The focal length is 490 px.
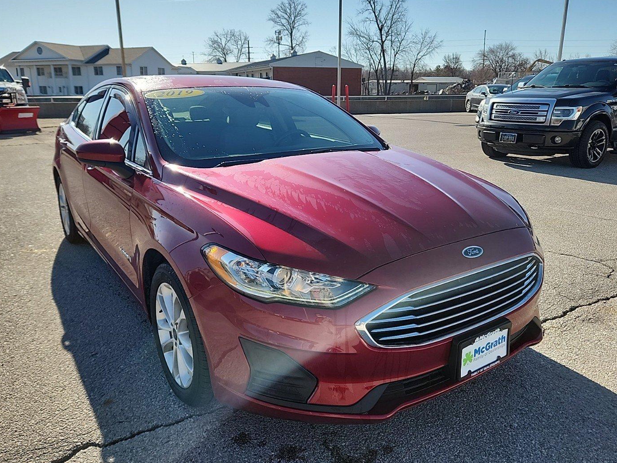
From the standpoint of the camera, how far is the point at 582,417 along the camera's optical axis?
2.39 m

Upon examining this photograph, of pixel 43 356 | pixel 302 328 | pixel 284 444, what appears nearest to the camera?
pixel 302 328

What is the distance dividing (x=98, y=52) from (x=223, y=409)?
64589 millimetres

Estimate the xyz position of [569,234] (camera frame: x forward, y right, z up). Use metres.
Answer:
(5.07, 2.69, -0.03)

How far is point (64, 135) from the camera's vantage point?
4.67 meters

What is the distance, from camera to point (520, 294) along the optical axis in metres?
2.31

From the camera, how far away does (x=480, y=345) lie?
2.11m

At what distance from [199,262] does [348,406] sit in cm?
84

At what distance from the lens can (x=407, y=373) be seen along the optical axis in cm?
194

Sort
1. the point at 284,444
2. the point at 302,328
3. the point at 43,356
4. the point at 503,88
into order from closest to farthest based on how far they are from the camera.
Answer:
the point at 302,328 < the point at 284,444 < the point at 43,356 < the point at 503,88

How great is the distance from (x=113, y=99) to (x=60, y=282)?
1.55 metres

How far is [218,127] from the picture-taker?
3.10m

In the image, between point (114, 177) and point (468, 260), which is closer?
point (468, 260)

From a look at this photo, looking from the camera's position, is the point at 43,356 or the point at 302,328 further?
the point at 43,356

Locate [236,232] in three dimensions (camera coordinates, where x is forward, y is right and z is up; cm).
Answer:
(203, -30, 0)

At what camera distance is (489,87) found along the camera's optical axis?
22334 millimetres

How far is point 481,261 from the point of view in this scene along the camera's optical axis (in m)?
2.09

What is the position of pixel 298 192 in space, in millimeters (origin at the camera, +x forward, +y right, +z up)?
(2371, -51, 190)

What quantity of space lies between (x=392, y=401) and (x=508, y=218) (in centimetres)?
109

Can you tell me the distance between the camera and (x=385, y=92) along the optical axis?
178 feet

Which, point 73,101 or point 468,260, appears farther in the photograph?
point 73,101

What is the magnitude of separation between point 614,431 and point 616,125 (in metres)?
8.16

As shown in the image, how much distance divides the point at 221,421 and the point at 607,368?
2150 mm
